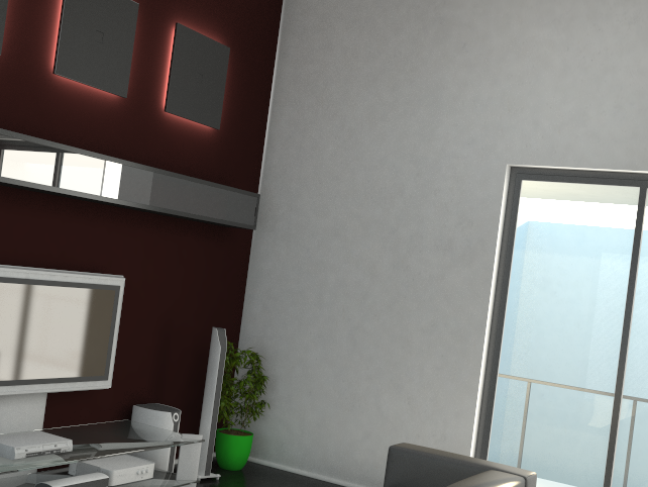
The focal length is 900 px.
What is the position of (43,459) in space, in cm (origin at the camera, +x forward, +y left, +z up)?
(513, 161, -124)

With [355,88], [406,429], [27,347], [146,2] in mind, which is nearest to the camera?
[27,347]

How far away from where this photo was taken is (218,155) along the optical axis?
24.4 feet

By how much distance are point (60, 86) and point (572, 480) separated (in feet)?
14.9

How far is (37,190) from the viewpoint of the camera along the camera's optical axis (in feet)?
18.4

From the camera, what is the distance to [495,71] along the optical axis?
22.9ft

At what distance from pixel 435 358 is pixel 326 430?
116 centimetres

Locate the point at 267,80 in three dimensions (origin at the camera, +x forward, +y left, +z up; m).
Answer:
(7.95, 0.50, 1.44)

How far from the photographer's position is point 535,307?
266 inches

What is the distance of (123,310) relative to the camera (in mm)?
6611

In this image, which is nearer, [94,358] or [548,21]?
[94,358]

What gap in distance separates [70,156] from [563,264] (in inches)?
142

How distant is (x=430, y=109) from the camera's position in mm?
7222

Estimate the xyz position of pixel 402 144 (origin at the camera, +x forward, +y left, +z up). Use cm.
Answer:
(732, -64, 80)

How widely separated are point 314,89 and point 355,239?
139cm

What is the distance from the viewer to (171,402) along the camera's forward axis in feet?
23.6

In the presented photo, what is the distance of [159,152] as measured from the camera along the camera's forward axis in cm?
680

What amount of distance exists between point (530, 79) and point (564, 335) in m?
1.95

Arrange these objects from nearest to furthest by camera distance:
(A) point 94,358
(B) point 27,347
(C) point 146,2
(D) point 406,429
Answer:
(B) point 27,347
(A) point 94,358
(C) point 146,2
(D) point 406,429

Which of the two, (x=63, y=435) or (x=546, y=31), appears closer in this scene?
(x=63, y=435)

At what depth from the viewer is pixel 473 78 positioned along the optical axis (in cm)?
706

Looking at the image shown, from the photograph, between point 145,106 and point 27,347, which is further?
point 145,106

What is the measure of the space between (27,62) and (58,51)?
0.74ft
